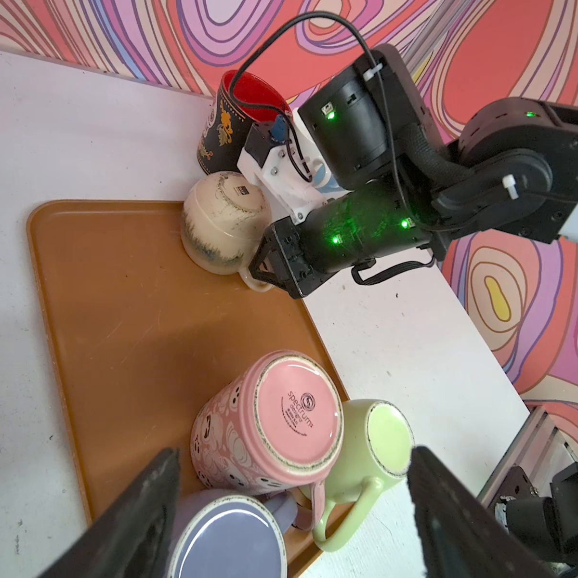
Imagine walking toward the camera from a point far beyond both objects along its line of sight. Which would you reach first, the purple mug at (229, 531) or the cream mug at (225, 207)?
a) the cream mug
b) the purple mug
=> a
With image x growing to the right, if the target is the green mug at (370, 468) and the gripper is at the purple mug at (229, 531), is the error (target x minus gripper x) negative or positive?
a) negative
b) positive
=> b
If a depth map placed the cream mug at (225, 207) at the distance where the pink mug at (267, 430) really is, would the mapped distance for the cream mug at (225, 207) be too high or too low?
a) too high
b) too low
=> b
In this frame rotated by 180 degrees, is the pink mug at (267, 430) to the left or right of the green mug at (370, 468)?
a) left
b) right
=> b
